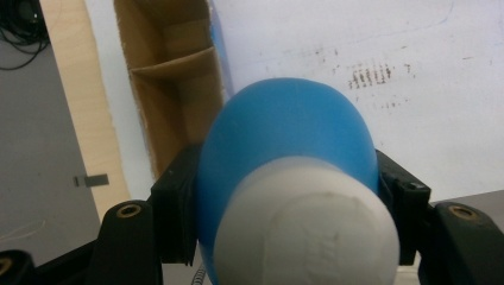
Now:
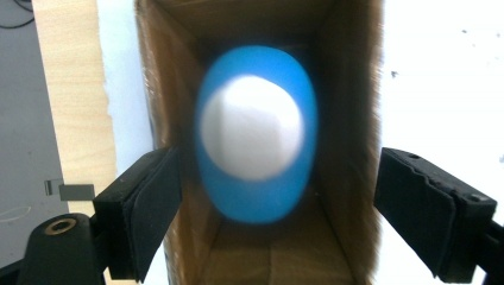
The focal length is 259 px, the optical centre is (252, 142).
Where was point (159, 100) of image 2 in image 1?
[141, 112]
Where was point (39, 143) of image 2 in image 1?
[47, 164]
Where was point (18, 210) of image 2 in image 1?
[34, 225]
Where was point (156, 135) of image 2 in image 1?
[141, 127]
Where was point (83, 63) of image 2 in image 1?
[93, 96]
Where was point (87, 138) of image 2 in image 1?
[100, 144]
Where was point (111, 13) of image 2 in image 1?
[108, 64]
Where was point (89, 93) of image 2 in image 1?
[99, 114]
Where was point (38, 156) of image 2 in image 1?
[47, 175]
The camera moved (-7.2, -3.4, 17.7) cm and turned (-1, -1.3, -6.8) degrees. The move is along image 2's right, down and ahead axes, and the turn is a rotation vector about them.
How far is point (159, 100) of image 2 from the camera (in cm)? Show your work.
Same point in image 1: (141, 112)
Lens distortion: small
Corrected for the turn = (141, 112) rotated by (1, 1.3, 6.8) degrees = (152, 95)
Shift in x = 152 − 159 = -7 px, too small to triangulate
Estimated depth ≈ 11.7 cm
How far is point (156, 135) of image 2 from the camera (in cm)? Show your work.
Same point in image 1: (141, 127)
Lens distortion: small
Corrected for the turn = (141, 127) rotated by (1, 1.3, 6.8) degrees = (150, 110)
Shift in y = 110 − 135 = -25 px
Pixels from centre = 110 − 142 = -32 px
Depth = (focal length × move down − pixels from centre × move ahead) ÷ shift = (259 × (-3.4) − (-32) × 17.7) ÷ (-25) = (-880.6 − (-566.4)) ÷ (-25) = -314.2 ÷ (-25) = 12.6 cm
